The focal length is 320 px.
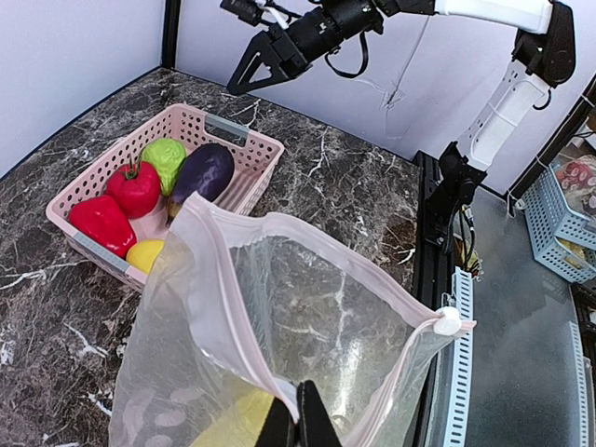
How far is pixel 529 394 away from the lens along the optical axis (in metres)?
0.383

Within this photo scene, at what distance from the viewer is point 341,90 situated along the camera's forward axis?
716mm

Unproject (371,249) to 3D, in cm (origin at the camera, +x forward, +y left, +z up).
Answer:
(50.1, -13.0, -3.9)

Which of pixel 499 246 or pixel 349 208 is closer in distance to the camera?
pixel 349 208

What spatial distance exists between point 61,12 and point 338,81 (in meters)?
0.618

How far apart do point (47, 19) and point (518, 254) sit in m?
1.066

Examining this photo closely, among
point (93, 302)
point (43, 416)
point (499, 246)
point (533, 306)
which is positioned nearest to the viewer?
point (43, 416)

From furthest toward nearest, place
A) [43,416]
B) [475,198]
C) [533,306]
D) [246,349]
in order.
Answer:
[475,198], [533,306], [43,416], [246,349]

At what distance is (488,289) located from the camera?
511 millimetres

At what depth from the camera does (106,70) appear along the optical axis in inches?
22.84

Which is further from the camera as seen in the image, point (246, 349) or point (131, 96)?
point (131, 96)

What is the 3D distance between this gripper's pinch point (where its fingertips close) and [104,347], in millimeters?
316

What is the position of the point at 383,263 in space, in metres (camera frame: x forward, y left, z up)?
(0.489, -0.147, -0.061)

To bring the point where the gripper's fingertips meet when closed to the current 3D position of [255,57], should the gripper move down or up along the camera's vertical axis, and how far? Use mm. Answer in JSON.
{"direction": "up", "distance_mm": 254}

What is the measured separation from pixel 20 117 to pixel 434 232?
2.599ft

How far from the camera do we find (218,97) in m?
0.682

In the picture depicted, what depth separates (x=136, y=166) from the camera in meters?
0.409

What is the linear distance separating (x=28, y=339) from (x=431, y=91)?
0.861m

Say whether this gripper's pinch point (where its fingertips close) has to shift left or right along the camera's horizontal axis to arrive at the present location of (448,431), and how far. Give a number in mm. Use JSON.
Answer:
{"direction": "right", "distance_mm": 209}

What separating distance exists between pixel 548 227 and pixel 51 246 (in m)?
0.958

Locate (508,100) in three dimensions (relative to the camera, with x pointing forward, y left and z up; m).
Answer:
(0.382, -0.333, 0.189)

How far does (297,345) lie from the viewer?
0.774 feet

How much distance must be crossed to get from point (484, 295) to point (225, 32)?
2.677 feet

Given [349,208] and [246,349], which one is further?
[349,208]

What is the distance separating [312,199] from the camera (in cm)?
54.0

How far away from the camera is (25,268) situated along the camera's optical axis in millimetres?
327

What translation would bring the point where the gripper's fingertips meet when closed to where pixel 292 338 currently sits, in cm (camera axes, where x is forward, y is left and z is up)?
(14.5, 0.0, -3.4)
